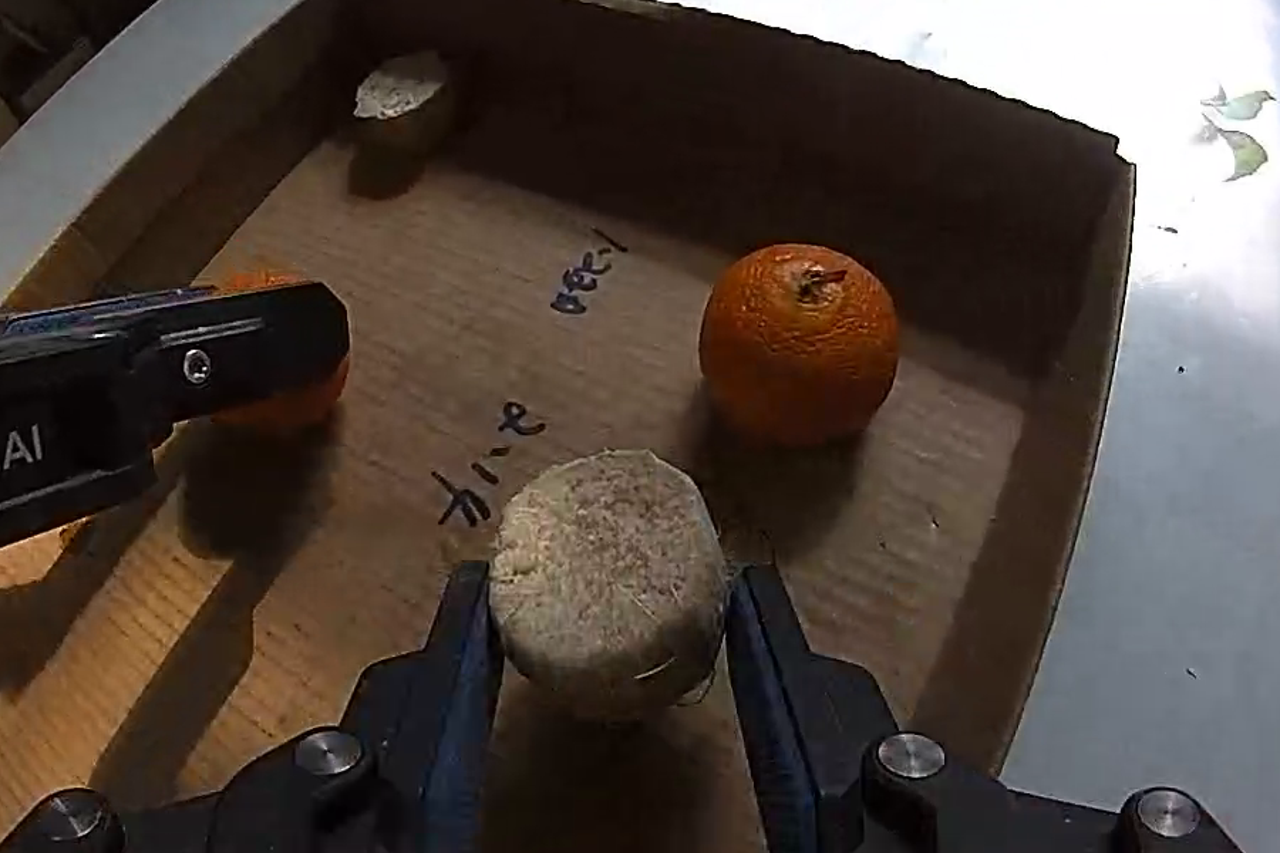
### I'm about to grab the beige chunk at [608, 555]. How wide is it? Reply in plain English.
About 3.0 centimetres.

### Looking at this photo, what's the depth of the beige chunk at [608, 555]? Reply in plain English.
That's 10.9 centimetres.

